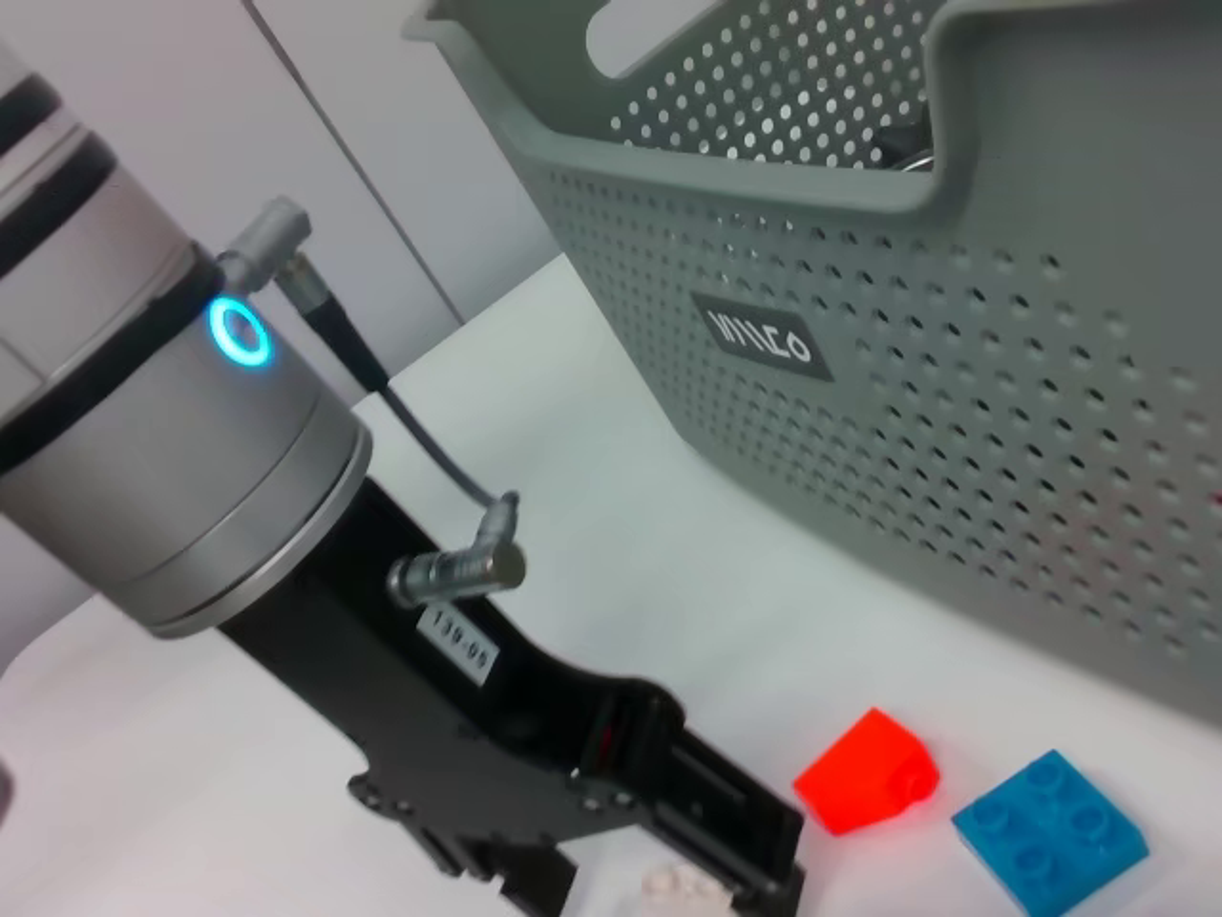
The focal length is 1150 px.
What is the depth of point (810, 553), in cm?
38.7
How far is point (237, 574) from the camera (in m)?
0.222
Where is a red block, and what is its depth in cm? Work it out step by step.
Pixel: (869, 770)
Edge pixels: (823, 825), (918, 736)
Size in pixels = √((918 − 823)² + (825 − 736)²) = 130 px
Real size ≈ 3.3 cm
Depth = focal length × real size ÷ size in pixels = 1150 × 3.3 ÷ 130 = 29.2 cm
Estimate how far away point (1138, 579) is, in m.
0.247
